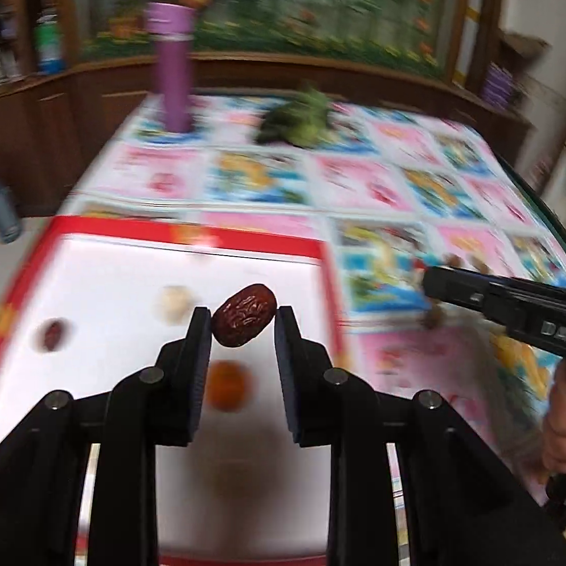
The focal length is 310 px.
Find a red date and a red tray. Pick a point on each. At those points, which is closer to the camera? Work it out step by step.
Red date: at (244, 314), depth ≈ 11.1 cm
Red tray: at (188, 231), depth ≈ 27.1 cm
Comparison: 11.1 < 27.1
Answer: red date
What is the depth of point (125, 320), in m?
0.23
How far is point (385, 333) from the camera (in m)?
0.23
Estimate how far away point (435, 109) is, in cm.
118.9
